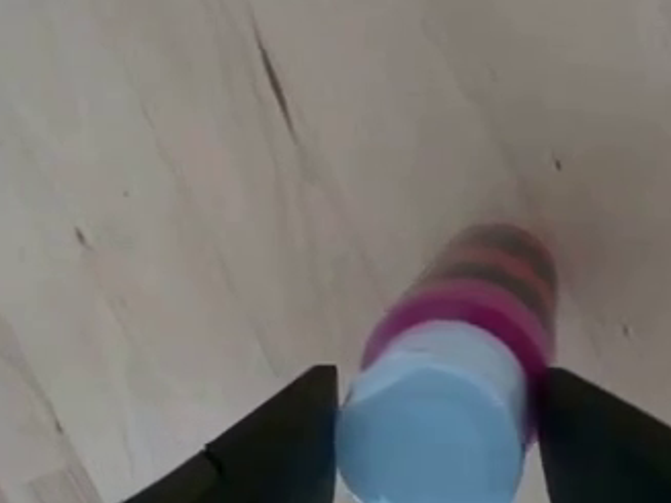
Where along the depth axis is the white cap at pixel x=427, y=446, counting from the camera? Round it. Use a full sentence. The camera's distance to the white cap at pixel x=427, y=446 comes out to 9 cm.
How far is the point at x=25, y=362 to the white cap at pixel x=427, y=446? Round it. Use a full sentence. The straight-line distance between the point at x=25, y=362 and the white cap at pixel x=427, y=446 is 21 cm.
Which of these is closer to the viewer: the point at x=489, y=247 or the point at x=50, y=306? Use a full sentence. In this photo, of the point at x=489, y=247 and the point at x=50, y=306, the one closer to the camera is the point at x=489, y=247.
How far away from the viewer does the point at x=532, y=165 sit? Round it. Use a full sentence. In camera coordinates, the point at x=532, y=165 has a depth of 17 cm.
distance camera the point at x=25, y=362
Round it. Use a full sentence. In this image, the depth of the point at x=25, y=362 is roughly 25 cm.
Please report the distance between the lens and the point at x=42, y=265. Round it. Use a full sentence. The distance between the lens and the point at x=42, y=265 is 24 cm.
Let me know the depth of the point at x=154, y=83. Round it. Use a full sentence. Looking through the camera, the point at x=154, y=83 is about 21 cm away.
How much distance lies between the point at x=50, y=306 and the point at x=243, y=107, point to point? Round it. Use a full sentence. Going straight from the point at x=50, y=306 to the point at x=243, y=107 covers 10 cm.
